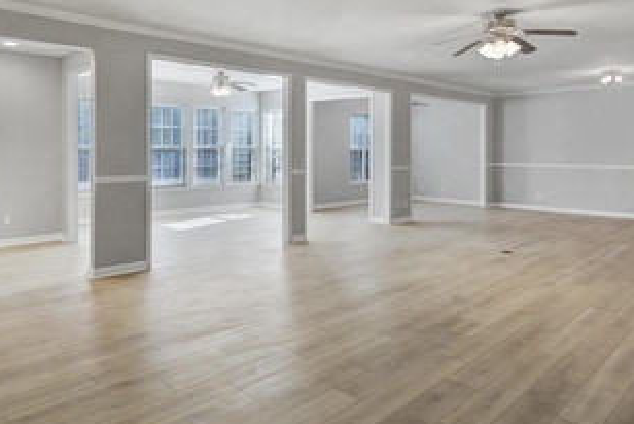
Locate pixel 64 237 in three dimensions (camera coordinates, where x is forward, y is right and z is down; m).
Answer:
(6.65, -3.60, 0.31)

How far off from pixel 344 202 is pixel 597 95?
5565 millimetres

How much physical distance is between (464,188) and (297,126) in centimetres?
600

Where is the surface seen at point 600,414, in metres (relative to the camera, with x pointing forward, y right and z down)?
(2.70, 1.36, 0.94)

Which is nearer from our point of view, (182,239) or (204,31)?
(204,31)

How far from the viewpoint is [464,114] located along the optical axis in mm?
11204

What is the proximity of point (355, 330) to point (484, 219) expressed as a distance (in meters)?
6.32

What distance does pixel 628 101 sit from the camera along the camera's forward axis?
9.41 metres

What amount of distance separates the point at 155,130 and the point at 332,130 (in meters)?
4.02

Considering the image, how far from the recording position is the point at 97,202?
4.70m

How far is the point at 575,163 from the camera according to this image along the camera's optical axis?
10.2 m

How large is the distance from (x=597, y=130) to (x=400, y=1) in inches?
293

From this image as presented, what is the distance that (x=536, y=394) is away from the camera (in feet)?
9.42

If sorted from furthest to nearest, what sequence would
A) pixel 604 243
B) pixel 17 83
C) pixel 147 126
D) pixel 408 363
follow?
1. pixel 604 243
2. pixel 17 83
3. pixel 147 126
4. pixel 408 363

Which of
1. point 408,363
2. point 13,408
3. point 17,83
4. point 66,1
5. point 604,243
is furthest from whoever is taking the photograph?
point 604,243

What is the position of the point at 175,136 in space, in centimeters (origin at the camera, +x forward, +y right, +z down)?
(939, -289, -159)

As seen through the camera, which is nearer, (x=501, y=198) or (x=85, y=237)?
(x=85, y=237)

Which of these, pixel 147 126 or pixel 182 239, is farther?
pixel 182 239

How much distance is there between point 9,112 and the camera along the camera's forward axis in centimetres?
594

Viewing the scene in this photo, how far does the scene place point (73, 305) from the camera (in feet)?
13.2

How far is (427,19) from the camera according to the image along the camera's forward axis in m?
4.75

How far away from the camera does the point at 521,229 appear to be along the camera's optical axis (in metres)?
8.25

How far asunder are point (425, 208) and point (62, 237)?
7.11 m
